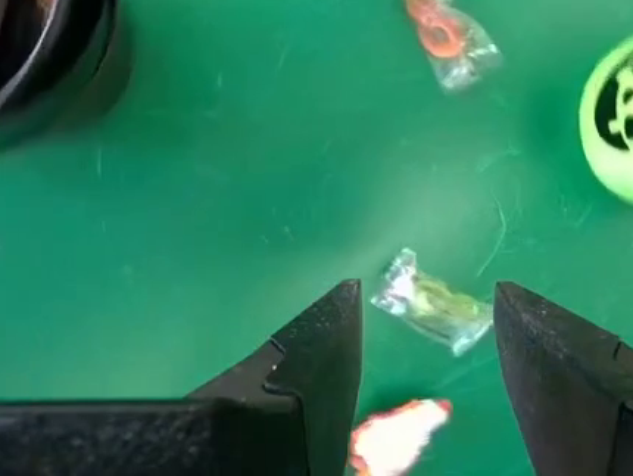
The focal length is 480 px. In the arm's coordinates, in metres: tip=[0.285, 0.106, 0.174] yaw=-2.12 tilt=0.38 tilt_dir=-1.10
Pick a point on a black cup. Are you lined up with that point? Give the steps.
Black cup: at (0, 52)
Where the gripper would land: (343, 241)
Offset right in the image: about -0.166 m
Offset up in the image: about 0.095 m
Image right, in the arm's axes = (cos(yaw), sin(yaw)) = (cos(-2.12), sin(-2.12)) = (-0.522, -0.853)
Image up, in the arm's axes = (-sin(yaw), cos(yaw)) = (0.853, -0.522)
Move = offset right * image right + offset up * image up = -0.166 * (-0.522, -0.853) + 0.095 * (0.853, -0.522) = (0.168, 0.092) m
Goal = tip + move = (0.285, 0.106) + (0.168, 0.092) = (0.453, 0.198) m
Distance to move = sqrt(0.168^2 + 0.092^2) = 0.192 m
Lined up (within 0.02 m)? 0.192 >= 0.02, so no
